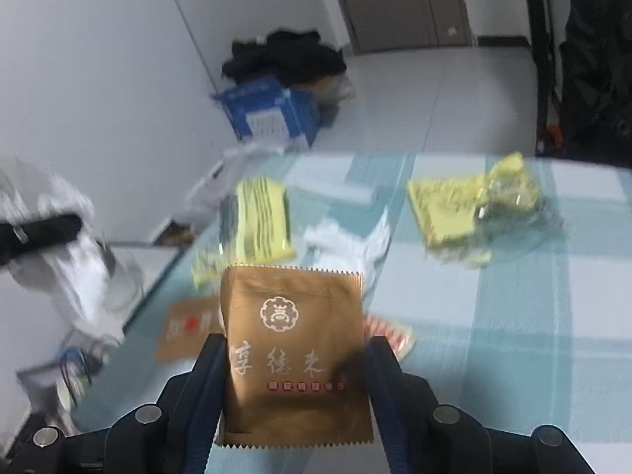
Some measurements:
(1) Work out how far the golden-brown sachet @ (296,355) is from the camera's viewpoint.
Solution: 4 inches, roughly.
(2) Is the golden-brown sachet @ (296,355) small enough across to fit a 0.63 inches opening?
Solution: No.
